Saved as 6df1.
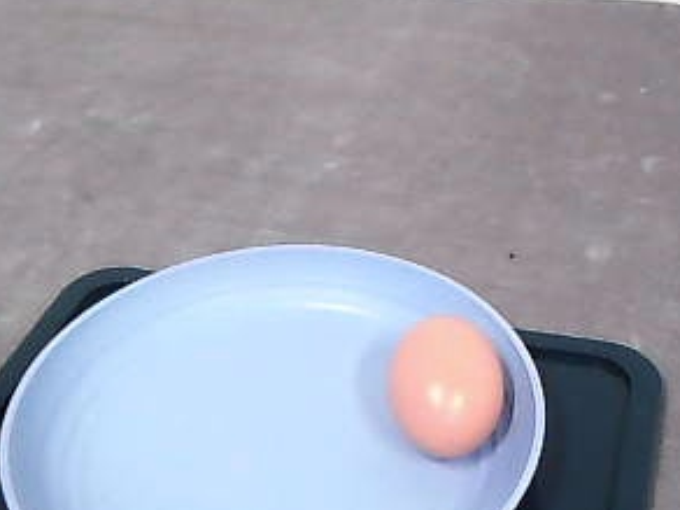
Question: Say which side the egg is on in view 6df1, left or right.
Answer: right

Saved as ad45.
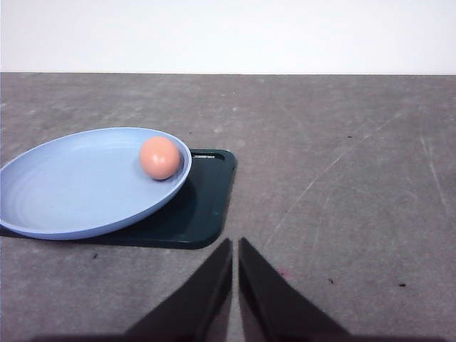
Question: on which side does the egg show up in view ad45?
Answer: left

